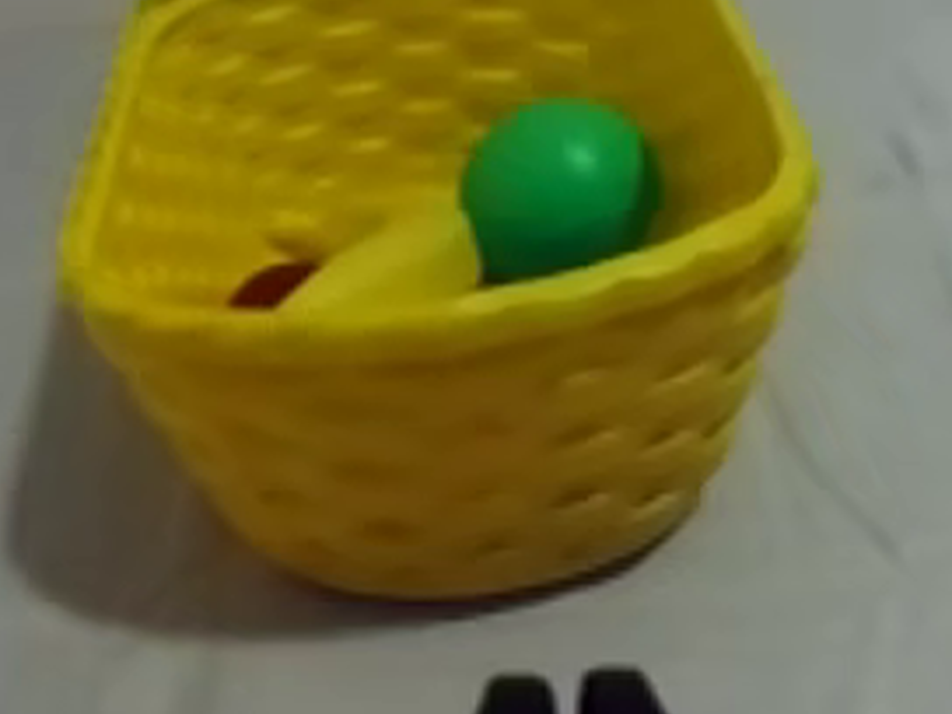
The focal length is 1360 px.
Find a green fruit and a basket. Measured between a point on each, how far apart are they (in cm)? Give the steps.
Green fruit: at (558, 183), depth ≈ 40.8 cm
Basket: at (439, 425), depth ≈ 29.8 cm
Gap across the image ≈ 7.5 cm
Depth gap = 40.8 - 29.8 = 11.0 cm
Straight-line distance = √(gap across the image² + depth gap²) = √(7.5² + 11.0²) = 13.3 cm
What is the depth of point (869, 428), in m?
0.394
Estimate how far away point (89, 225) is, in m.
0.326
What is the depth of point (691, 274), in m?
0.288
